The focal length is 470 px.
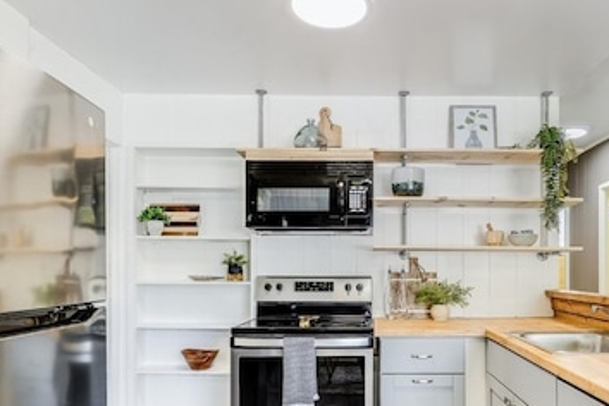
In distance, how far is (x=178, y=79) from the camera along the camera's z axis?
3236mm

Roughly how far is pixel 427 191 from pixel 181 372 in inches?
79.1

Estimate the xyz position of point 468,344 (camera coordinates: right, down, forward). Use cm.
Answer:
(88, 76, 236)

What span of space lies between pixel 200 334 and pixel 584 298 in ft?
8.09

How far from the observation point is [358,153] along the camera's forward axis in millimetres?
2933

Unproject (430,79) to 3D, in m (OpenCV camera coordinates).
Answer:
(0.80, -0.75, 2.96)

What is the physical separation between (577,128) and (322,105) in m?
2.46

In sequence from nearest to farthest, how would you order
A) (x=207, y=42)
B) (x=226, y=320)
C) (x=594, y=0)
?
(x=594, y=0)
(x=207, y=42)
(x=226, y=320)

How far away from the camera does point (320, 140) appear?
3.05 m

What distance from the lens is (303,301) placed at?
299cm

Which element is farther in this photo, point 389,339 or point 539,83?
point 539,83

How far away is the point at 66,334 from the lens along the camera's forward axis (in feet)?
3.24

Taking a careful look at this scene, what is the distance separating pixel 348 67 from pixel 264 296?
1.49 metres

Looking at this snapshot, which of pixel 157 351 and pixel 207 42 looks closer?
pixel 207 42

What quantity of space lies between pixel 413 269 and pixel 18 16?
7.98 ft

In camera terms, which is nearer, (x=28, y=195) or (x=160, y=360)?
(x=28, y=195)

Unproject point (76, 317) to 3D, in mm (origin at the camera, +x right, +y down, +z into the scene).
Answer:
(-469, 247, 1050)

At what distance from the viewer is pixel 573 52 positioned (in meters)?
2.54

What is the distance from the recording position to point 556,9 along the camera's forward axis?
2.16 m

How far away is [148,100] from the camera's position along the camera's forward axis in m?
3.50

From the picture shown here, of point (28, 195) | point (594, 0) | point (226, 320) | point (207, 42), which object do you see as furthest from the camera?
point (226, 320)

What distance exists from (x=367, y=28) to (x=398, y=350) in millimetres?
1629

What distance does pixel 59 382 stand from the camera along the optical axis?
0.95 metres
